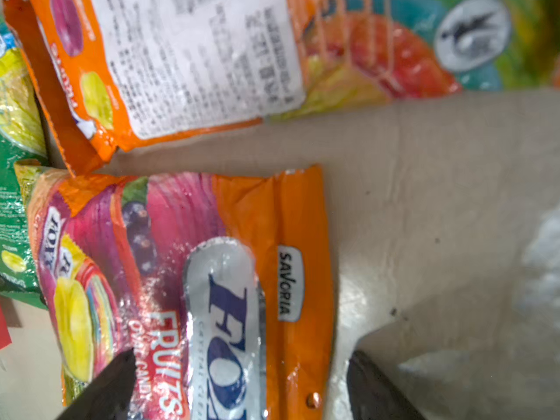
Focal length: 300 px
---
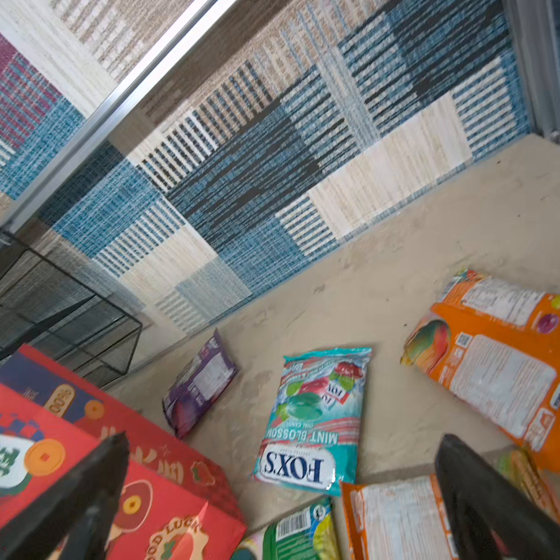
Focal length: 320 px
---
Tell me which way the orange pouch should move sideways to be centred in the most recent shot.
left
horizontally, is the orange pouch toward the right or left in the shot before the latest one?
left
